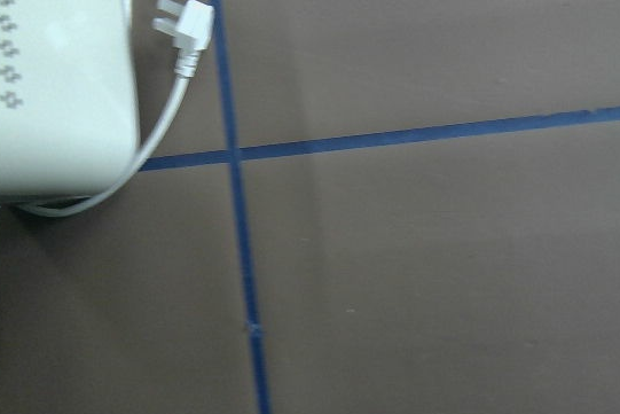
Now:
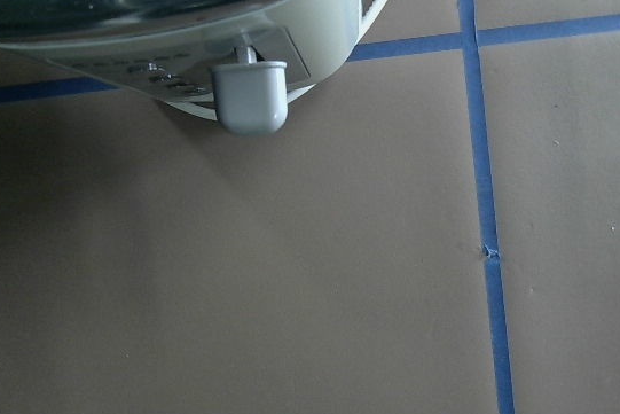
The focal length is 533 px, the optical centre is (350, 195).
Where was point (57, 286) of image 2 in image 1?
[5, 343]
